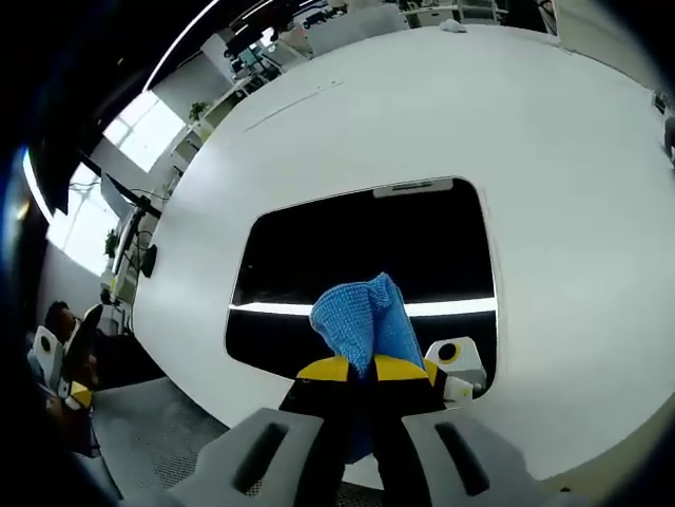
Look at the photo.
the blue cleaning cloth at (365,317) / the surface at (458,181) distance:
5.1 inches
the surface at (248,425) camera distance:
1.9 inches
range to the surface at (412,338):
4.1 inches
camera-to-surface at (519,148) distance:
5.7 inches
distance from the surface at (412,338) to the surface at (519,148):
7.8 inches
